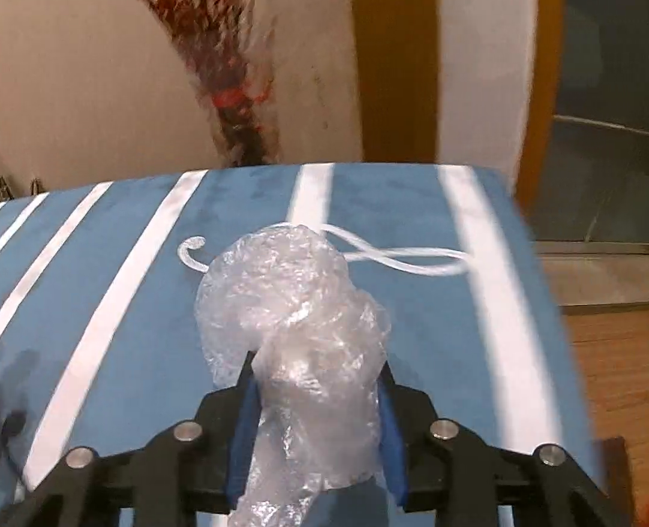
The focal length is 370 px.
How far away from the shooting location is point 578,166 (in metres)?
1.010

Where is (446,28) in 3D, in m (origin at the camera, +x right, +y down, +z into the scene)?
(0.232, -0.445, 0.566)

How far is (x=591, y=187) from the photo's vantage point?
1051 mm

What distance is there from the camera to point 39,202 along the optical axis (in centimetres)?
39.1

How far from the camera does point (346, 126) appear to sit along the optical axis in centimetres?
74.3

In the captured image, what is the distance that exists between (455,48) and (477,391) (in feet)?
2.177

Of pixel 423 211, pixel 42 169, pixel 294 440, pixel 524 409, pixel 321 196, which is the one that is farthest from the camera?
pixel 42 169

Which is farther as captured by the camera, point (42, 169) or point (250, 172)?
point (42, 169)

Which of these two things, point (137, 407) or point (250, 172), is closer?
point (137, 407)

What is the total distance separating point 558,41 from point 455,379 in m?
0.726

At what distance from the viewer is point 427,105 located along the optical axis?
67.3 cm

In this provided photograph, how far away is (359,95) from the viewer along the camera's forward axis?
68.0 cm

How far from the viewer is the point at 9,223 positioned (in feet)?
1.198

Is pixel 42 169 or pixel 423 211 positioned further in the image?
pixel 42 169

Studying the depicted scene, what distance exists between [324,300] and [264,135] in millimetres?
379

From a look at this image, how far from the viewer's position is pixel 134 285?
0.818 ft

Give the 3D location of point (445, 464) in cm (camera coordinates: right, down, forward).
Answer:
(2.5, 4.2, 6.5)

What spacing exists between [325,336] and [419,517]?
9.4 cm

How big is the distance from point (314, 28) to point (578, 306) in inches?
47.14

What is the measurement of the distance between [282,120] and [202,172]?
1.420ft

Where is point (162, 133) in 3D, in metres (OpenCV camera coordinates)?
(-0.383, -0.312, 0.778)

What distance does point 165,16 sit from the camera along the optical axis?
31.7cm

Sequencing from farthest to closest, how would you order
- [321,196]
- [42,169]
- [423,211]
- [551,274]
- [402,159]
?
[551,274], [42,169], [402,159], [321,196], [423,211]
